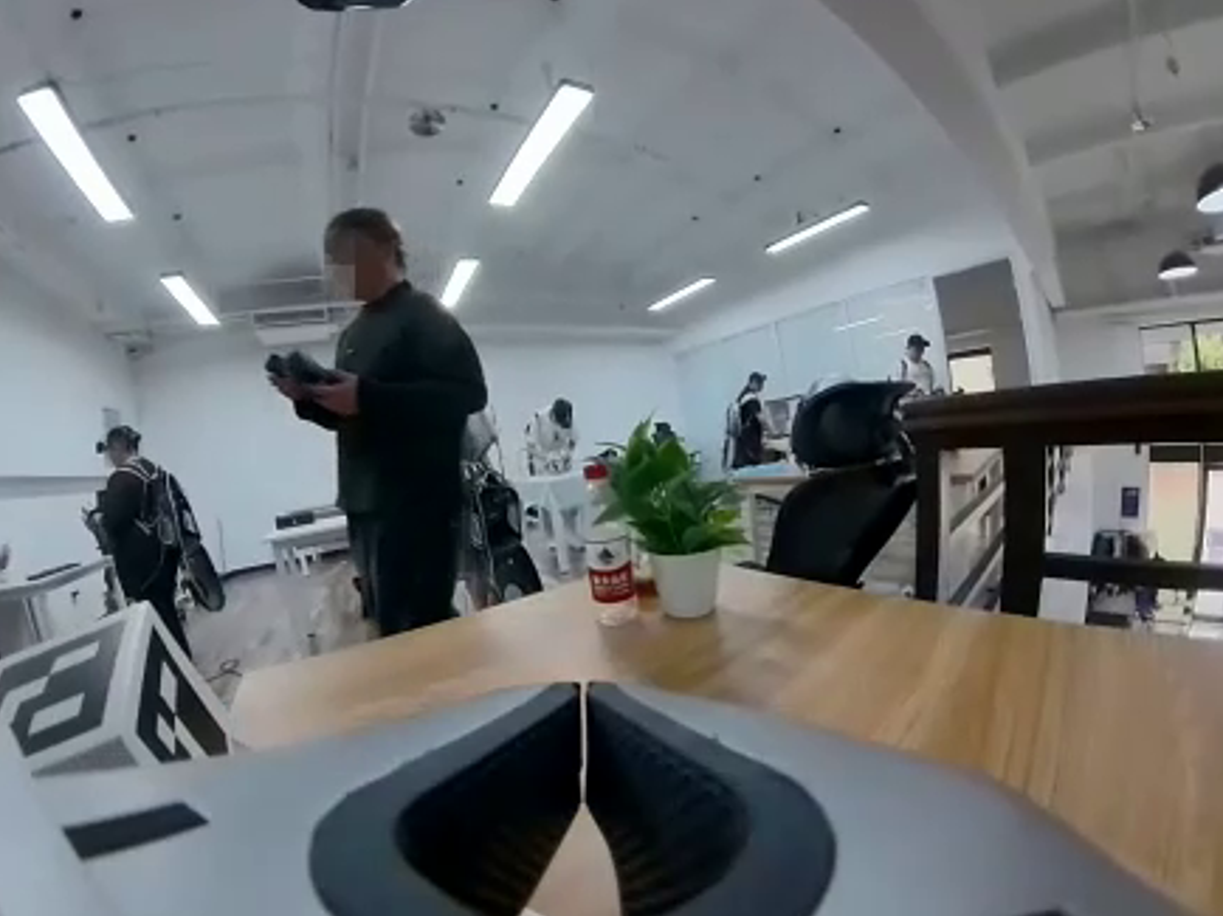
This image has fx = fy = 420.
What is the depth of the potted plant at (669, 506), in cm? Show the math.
Actual size: about 21.8 cm
Endpoints: (628, 444), (718, 581)
Size in the image = sqrt((718 - 628)^2 + (581 - 444)^2) = 164 px
Depth = focal length * actual size / size in the image = 420 * 21.8 / 164 = 55.8 cm
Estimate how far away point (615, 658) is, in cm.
48.4
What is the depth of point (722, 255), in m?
5.67
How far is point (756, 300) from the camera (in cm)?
544.5
